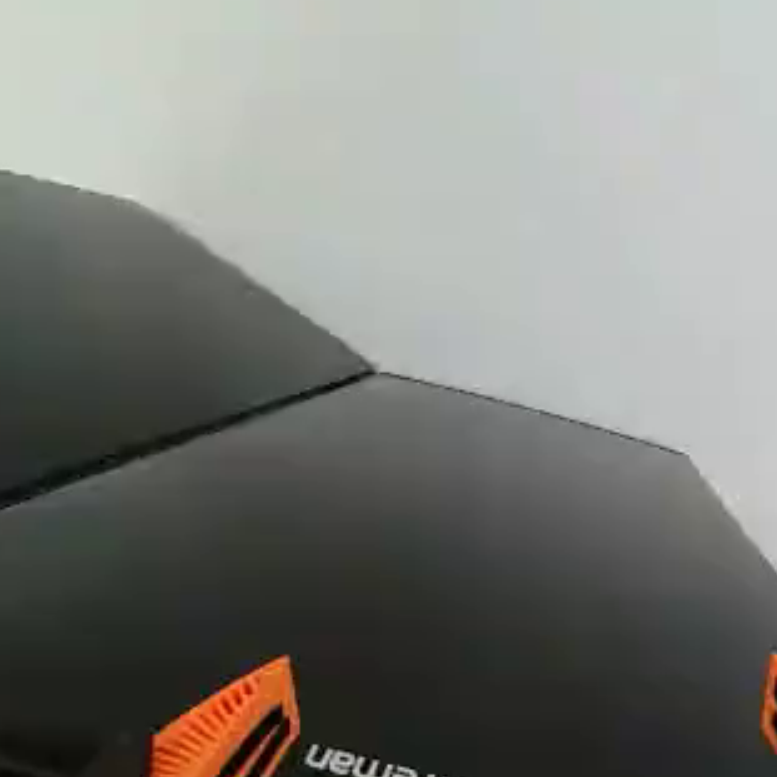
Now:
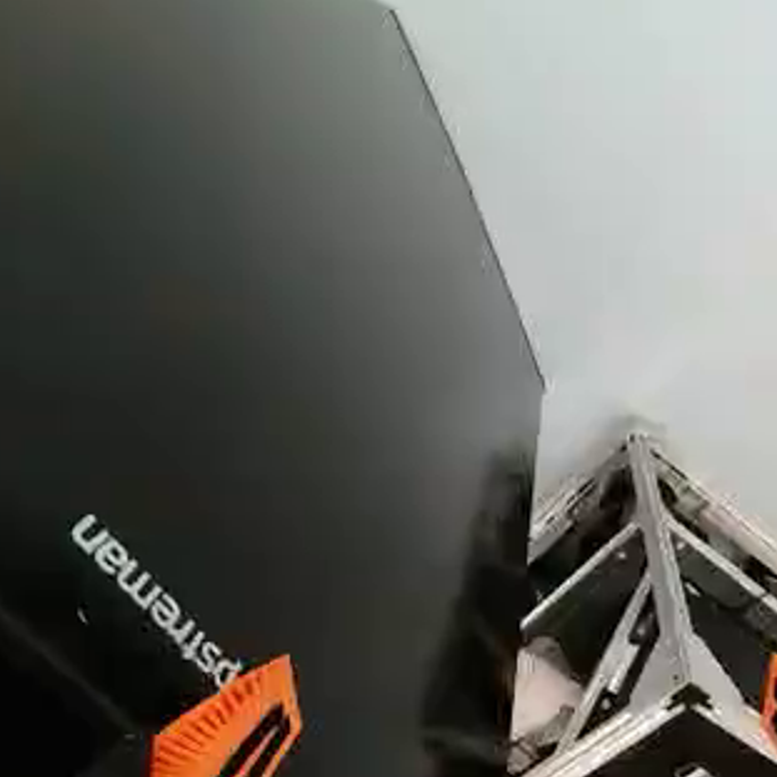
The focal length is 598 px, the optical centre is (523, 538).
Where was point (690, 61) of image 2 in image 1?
[622, 390]
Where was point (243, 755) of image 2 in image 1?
on the gripper
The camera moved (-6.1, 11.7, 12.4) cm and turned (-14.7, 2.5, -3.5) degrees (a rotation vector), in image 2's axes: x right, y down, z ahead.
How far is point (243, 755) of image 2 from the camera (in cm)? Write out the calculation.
Same point in image 1: it moves with the camera, so can't triangulate
Depth ≈ 15.3 cm
